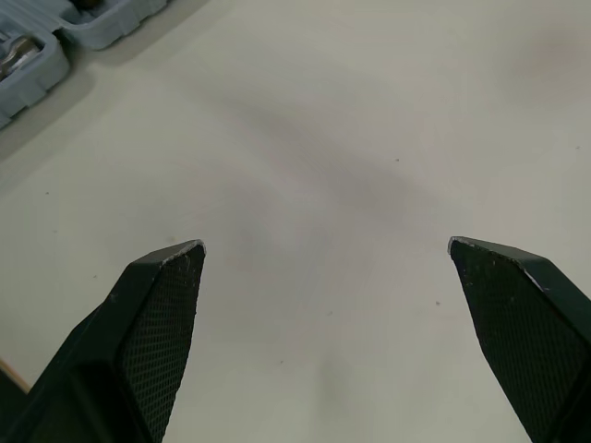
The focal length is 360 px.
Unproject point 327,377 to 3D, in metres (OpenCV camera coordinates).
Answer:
(0.011, 0.061, 0.141)

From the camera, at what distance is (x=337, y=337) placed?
14.7cm

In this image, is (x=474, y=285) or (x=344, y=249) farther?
(x=344, y=249)

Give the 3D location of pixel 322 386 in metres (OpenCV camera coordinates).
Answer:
(0.009, 0.064, 0.140)

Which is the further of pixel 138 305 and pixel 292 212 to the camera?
pixel 292 212

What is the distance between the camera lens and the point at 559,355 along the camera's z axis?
61 mm

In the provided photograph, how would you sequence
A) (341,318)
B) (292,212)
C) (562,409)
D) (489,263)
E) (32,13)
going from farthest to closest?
(32,13), (292,212), (341,318), (489,263), (562,409)

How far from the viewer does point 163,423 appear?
0.070 metres

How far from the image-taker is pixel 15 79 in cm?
19.6

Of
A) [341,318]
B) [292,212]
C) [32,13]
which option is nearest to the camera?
[341,318]

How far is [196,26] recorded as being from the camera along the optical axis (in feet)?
0.749

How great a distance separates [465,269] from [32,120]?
0.233m

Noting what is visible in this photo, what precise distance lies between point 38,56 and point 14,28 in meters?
0.039

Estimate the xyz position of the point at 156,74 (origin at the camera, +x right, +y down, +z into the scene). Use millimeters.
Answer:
(-86, -88, 214)

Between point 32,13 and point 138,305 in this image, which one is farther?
point 32,13

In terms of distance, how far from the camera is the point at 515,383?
0.242 feet

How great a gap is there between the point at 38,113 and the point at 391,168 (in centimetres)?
20.0

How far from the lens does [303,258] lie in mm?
163

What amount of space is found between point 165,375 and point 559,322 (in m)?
0.072

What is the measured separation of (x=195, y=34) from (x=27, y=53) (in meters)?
0.098

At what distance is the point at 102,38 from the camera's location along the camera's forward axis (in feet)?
0.718

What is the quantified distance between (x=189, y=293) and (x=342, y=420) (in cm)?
8.4

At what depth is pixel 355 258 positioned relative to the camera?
16.1 cm
